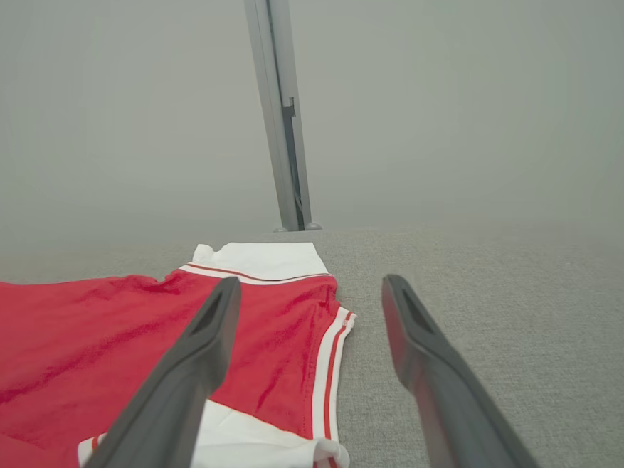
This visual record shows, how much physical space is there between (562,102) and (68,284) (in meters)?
0.810

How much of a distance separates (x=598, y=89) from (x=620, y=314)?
535 millimetres

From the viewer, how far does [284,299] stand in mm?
295

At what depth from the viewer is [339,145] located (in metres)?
0.700

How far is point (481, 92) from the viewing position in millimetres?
640

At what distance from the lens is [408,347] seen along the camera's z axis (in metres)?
0.080

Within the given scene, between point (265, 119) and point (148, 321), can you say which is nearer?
point (148, 321)

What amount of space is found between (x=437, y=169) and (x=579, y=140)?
26.1 cm

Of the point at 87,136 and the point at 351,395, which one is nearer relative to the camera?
the point at 351,395

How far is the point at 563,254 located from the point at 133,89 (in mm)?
729

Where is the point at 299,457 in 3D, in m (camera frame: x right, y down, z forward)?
(-0.005, 0.100, 0.150)

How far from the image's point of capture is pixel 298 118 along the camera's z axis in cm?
68.3

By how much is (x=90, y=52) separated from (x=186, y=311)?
0.596m

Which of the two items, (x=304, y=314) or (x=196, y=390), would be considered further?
(x=304, y=314)

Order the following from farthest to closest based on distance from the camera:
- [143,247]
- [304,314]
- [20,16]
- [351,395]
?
[20,16], [143,247], [304,314], [351,395]

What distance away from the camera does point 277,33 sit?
623mm

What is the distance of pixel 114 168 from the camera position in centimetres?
73.4

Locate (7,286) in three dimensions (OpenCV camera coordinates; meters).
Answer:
(-0.333, 0.058, 0.368)

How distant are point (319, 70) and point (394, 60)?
0.131m

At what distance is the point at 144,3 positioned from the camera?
60.3cm

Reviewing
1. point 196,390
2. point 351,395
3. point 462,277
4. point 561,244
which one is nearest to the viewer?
point 196,390

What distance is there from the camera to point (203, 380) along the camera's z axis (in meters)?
0.075

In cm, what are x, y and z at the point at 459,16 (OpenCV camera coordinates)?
(24.0, -35.7, 59.1)
